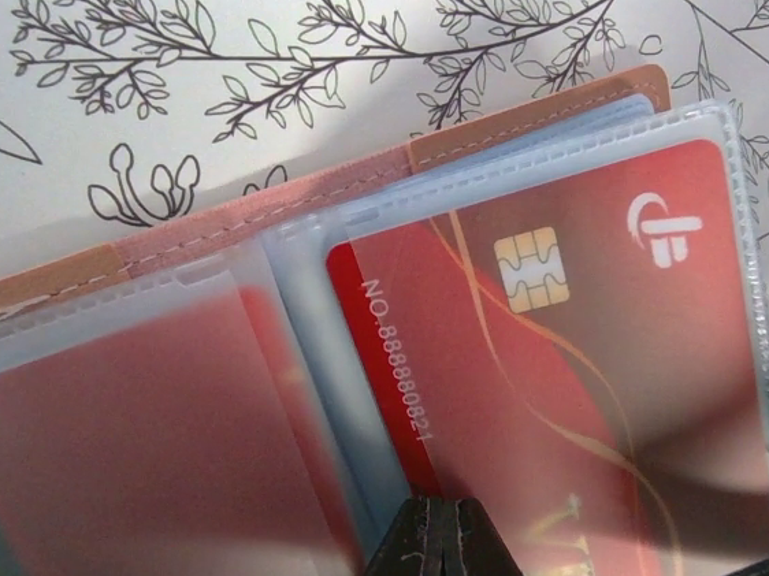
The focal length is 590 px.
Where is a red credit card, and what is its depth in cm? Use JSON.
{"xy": [545, 304], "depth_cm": 8.3}
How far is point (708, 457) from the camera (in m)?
0.088
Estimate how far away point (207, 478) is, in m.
0.073
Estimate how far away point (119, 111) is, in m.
0.074
